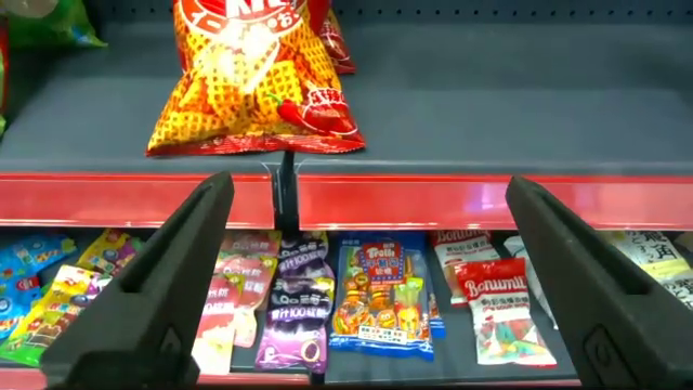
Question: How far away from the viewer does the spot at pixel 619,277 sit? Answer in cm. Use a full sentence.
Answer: The depth of the spot at pixel 619,277 is 8.2 cm.

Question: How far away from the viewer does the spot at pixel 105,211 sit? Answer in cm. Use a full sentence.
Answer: The depth of the spot at pixel 105,211 is 25.9 cm.

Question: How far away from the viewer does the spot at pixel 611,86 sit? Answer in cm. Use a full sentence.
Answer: The depth of the spot at pixel 611,86 is 34.0 cm.

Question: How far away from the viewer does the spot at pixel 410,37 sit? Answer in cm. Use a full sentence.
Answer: The depth of the spot at pixel 410,37 is 40.5 cm.

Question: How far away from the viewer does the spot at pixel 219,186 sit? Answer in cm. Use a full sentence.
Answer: The depth of the spot at pixel 219,186 is 11.0 cm.

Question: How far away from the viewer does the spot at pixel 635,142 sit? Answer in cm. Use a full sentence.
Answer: The depth of the spot at pixel 635,142 is 27.8 cm.

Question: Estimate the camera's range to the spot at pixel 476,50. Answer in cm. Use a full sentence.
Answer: In camera coordinates, the spot at pixel 476,50 has a depth of 38.5 cm.

